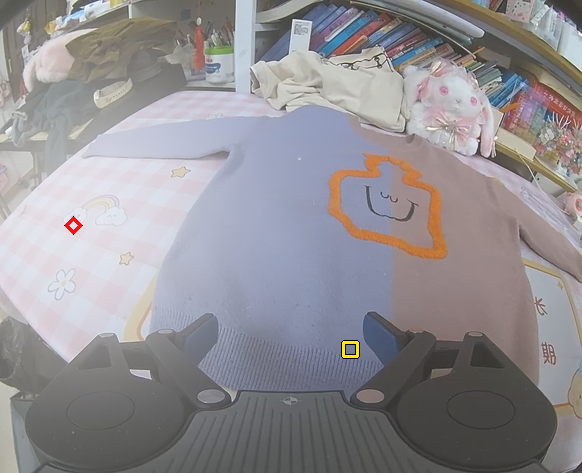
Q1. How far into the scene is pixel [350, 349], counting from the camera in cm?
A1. 18

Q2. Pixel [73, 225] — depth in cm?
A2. 25

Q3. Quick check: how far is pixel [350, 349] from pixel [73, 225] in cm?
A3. 32

